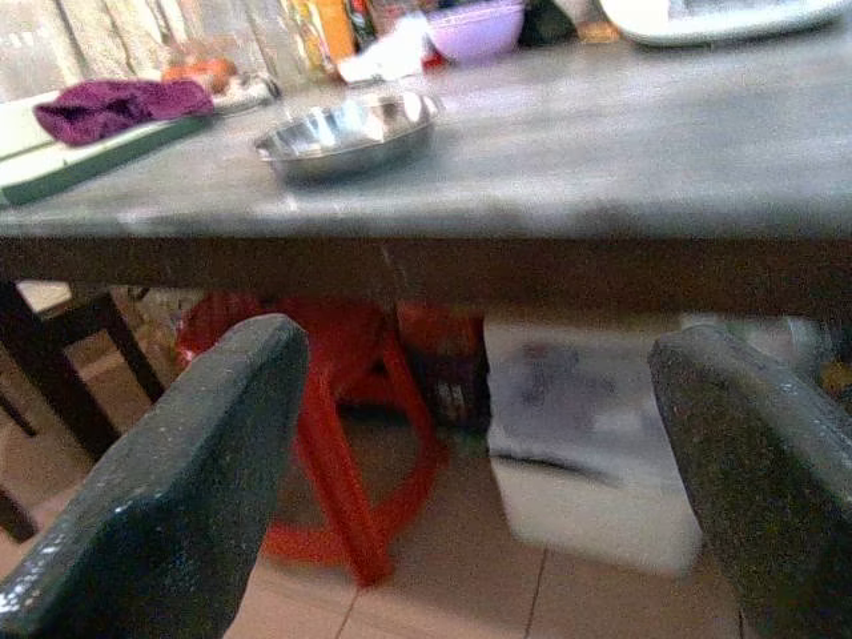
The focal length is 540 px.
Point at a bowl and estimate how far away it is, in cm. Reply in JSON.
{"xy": [349, 132], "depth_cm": 47.7}
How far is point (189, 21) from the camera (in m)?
1.087
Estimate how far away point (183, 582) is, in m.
0.061
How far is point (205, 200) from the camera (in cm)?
43.7
